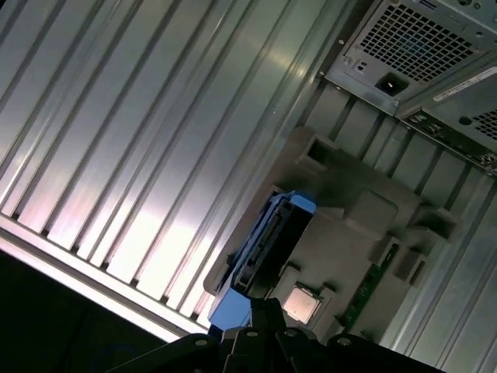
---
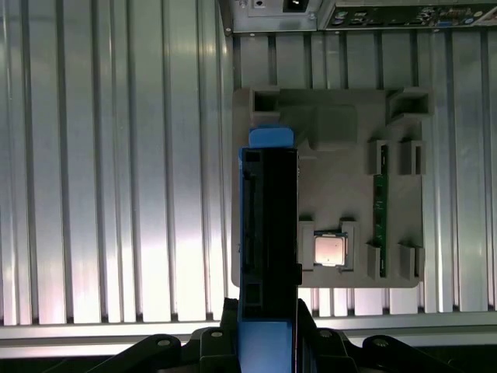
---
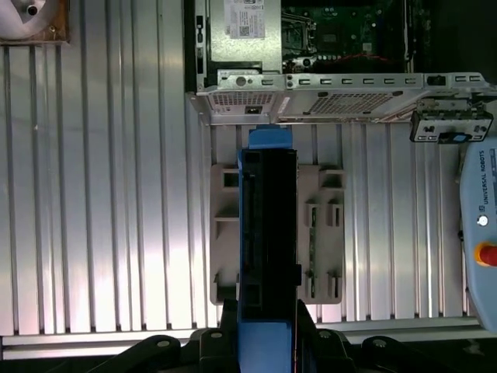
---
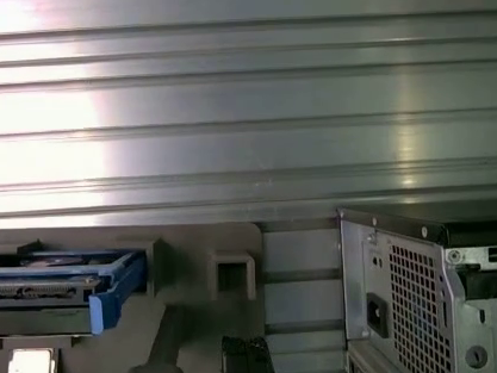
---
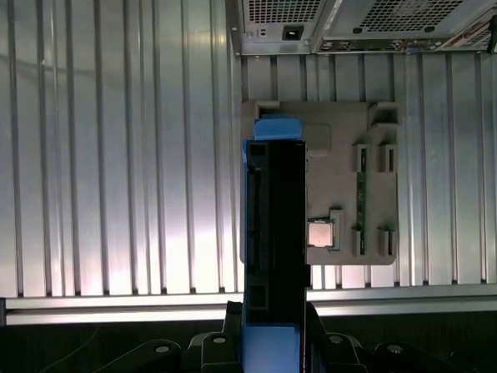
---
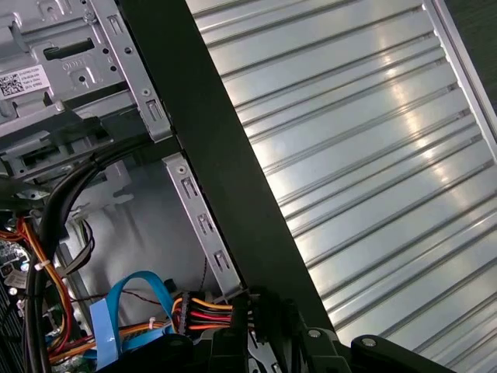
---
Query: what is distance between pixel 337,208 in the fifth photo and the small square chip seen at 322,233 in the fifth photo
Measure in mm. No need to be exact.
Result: approx. 38 mm
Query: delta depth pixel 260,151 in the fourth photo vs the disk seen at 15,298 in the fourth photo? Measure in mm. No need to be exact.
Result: approx. 165 mm
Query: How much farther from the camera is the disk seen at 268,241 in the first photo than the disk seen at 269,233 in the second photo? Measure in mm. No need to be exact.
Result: 78 mm
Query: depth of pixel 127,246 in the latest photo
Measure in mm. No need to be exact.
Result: approx. 321 mm
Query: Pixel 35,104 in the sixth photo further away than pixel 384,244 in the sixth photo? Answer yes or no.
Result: no
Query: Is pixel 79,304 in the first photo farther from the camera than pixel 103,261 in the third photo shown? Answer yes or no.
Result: yes
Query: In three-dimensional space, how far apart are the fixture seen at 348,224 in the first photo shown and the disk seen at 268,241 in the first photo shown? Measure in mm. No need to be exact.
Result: approx. 60 mm
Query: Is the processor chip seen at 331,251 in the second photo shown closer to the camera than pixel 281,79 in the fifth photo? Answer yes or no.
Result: yes
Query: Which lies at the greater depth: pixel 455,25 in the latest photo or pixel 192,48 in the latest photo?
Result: pixel 455,25 in the latest photo
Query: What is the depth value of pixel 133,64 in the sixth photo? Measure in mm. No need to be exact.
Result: approx. 170 mm
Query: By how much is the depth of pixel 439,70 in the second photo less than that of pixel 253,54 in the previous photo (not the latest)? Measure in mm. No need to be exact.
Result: 93 mm
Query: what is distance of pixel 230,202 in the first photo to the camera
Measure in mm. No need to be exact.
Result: approx. 356 mm
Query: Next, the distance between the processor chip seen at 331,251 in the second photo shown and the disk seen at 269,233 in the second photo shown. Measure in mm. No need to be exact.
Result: approx. 224 mm
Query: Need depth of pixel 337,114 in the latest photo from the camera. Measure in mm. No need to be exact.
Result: approx. 386 mm
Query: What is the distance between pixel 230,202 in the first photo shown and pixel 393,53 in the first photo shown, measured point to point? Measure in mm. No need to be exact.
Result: approx. 220 mm
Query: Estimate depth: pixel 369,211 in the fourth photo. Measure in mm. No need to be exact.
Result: approx. 305 mm
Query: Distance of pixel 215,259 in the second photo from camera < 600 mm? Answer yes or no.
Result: yes
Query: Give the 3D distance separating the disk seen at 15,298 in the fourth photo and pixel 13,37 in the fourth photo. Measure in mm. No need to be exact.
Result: approx. 239 mm
